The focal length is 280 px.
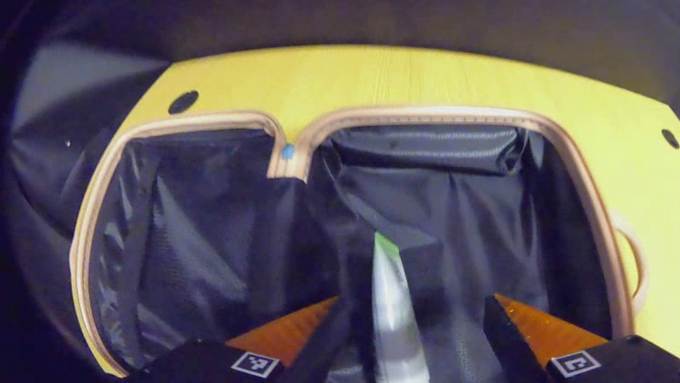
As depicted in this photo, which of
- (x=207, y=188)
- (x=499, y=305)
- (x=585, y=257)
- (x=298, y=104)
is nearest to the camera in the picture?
(x=499, y=305)

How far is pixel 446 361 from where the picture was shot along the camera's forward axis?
0.159 metres

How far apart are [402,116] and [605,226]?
0.670ft

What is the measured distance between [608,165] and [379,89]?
34.9cm

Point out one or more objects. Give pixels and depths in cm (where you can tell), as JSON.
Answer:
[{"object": "peach handle", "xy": [641, 260]}, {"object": "suitcase", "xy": [417, 116], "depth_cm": 22.4}]

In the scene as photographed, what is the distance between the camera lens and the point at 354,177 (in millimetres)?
249

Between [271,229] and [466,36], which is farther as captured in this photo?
[466,36]

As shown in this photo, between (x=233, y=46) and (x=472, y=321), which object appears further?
(x=233, y=46)

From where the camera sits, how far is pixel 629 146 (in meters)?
0.246

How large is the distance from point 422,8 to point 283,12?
0.177m

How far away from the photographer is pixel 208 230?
8.80 inches

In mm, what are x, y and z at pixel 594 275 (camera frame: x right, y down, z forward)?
(183, 79, 130)

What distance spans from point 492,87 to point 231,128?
34.9 centimetres

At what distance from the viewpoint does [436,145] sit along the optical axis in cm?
22.9

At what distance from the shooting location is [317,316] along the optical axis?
4.87 inches

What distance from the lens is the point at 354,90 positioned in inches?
13.17

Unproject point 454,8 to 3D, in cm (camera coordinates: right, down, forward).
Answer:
(11.9, -25.1, 23.9)

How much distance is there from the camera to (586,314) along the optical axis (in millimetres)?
124
